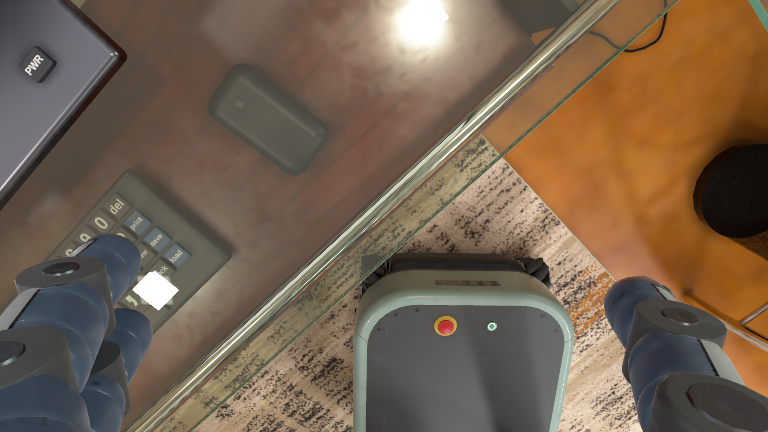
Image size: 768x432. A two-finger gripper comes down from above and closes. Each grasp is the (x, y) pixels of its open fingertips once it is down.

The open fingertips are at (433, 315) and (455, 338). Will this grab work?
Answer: Yes

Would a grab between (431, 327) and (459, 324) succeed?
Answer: Yes

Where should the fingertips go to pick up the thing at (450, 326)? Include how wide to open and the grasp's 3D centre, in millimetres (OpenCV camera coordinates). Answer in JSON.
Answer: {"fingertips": [[432, 329], [458, 322]], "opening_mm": 57, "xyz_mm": [129, 231, 907]}

